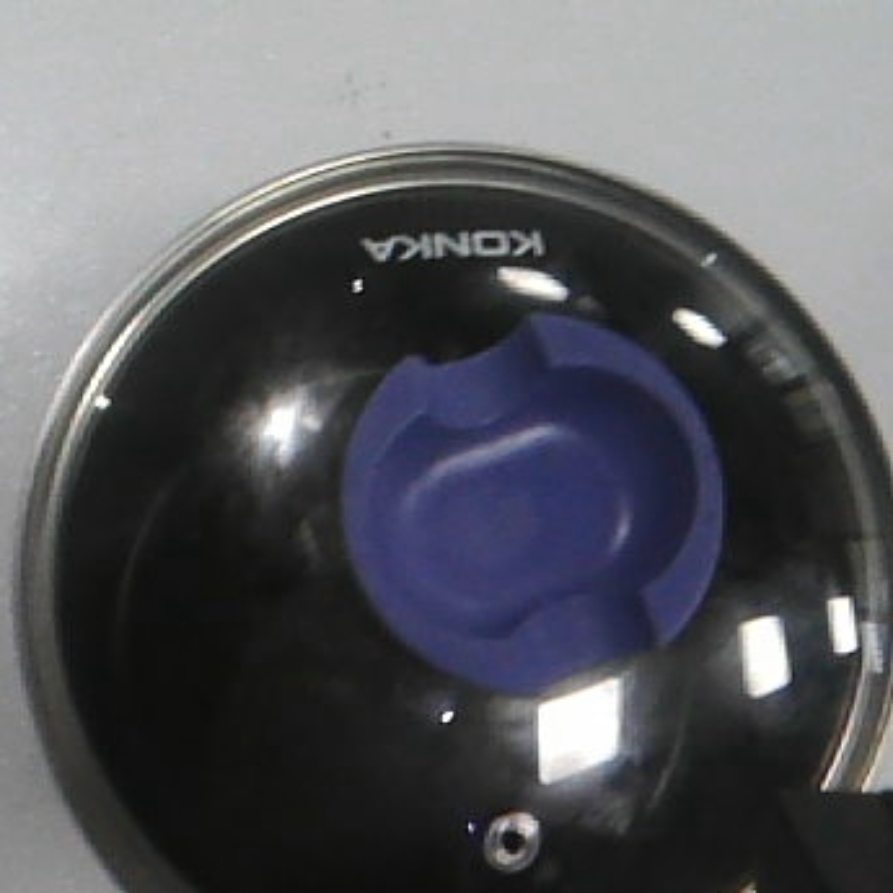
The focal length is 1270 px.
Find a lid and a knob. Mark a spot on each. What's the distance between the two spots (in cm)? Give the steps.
Lid: pixel (456, 596), depth: about 19.2 cm
Knob: pixel (534, 506), depth: about 19.9 cm
Gap across the image: about 1.9 cm
Depth gap = 19.9 - 19.2 = 0.7 cm
Distance = sqrt(gap across the image^2 + depth gap^2) = sqrt(1.9^2 + 0.7^2) = 2.0 cm
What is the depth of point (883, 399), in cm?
35.5
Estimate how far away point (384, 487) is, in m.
0.192
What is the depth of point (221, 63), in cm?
35.5
